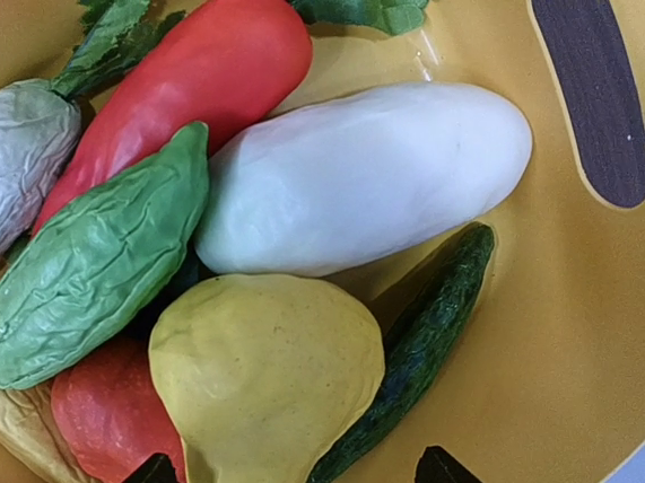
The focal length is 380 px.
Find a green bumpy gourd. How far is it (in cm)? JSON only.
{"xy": [101, 258], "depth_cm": 9.2}
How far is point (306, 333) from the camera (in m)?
0.09
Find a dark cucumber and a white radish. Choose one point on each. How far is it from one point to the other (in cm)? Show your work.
Dark cucumber: at (420, 341), depth: about 14.2 cm
White radish: at (330, 186), depth: about 10.3 cm
Difference in the image plane: about 6.5 cm
Depth difference = 14.2 - 10.3 = 3.9 cm
Distance = sqrt(difference in the image plane^2 + depth difference^2) = sqrt(6.5^2 + 3.9^2) = 7.6 cm
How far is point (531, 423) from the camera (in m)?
0.11
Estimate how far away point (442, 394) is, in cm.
14.7
